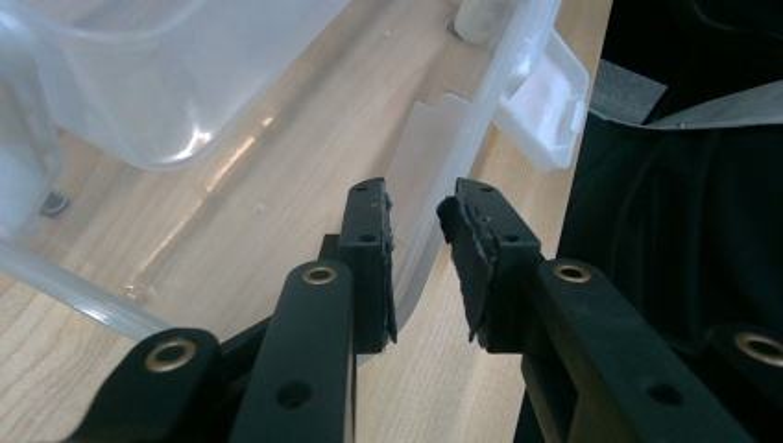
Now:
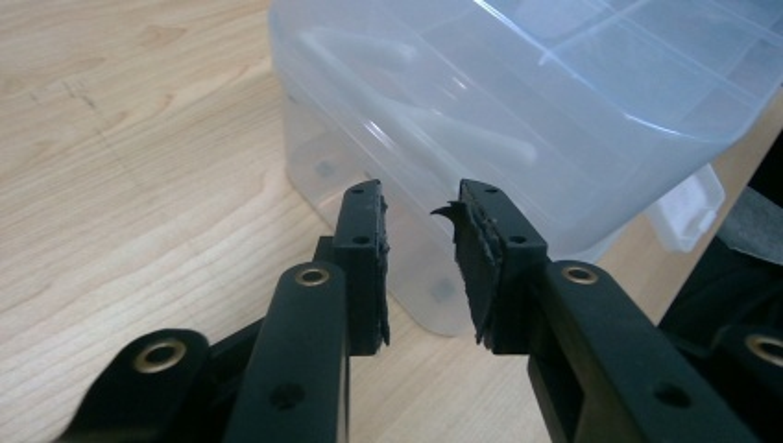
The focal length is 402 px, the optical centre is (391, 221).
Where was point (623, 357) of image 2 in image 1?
on the gripper
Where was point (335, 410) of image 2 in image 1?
on the gripper
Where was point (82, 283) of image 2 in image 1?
out of view
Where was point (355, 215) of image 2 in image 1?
on the gripper
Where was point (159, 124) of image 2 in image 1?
out of view
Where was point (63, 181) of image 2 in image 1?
out of view
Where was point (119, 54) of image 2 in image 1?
out of view
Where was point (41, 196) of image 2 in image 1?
out of view
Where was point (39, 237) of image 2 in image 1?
out of view
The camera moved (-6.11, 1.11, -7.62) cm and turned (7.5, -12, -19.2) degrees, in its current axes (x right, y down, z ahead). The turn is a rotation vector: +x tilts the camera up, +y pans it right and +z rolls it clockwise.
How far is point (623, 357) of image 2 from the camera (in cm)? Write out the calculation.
In image 1: it moves with the camera, so can't triangulate
Depth ≈ 5.5 cm
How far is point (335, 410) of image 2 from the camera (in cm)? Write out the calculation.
In image 1: it moves with the camera, so can't triangulate
Depth ≈ 4.9 cm
